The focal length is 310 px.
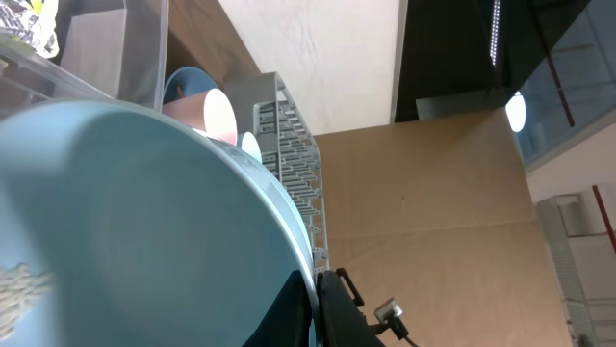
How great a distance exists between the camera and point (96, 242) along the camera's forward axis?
0.132m

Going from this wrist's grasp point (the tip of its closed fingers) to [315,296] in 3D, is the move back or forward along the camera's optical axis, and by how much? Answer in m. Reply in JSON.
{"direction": "back", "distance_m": 0.018}

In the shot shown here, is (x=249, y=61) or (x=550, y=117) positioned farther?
(x=550, y=117)

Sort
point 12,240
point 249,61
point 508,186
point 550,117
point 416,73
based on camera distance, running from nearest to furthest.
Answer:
point 12,240 → point 249,61 → point 416,73 → point 508,186 → point 550,117

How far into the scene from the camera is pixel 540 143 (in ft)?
8.165

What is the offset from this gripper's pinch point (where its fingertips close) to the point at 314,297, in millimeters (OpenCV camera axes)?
(2, -4, -19)

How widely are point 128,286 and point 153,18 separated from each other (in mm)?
205

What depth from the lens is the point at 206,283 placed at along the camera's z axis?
5.41 inches

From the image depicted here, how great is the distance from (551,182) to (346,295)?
338.0 cm

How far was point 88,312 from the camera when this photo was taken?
0.130m

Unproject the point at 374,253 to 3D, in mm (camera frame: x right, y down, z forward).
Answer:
(224, 277, 1088)

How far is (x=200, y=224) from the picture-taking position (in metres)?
0.130

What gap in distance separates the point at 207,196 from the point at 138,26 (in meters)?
0.196

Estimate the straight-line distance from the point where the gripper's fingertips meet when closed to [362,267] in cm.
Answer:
104.6

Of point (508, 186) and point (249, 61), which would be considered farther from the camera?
point (508, 186)

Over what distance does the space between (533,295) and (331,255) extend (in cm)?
64.0

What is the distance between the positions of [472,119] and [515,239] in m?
0.442

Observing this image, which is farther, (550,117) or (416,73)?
(550,117)

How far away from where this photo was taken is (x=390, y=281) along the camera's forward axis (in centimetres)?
105.3

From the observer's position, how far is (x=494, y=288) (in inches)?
38.64

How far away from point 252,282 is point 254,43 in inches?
26.86

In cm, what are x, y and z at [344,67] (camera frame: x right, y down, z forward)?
(8.9, -28.1, 82.8)

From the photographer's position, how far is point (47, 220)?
120 millimetres

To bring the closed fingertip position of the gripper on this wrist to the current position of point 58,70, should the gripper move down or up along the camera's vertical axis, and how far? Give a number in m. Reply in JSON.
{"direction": "up", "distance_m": 0.085}

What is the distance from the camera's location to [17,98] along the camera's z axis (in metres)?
0.182

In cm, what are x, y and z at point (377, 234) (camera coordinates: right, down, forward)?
(23.7, 21.3, 110.3)

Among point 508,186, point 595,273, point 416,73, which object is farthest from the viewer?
point 595,273
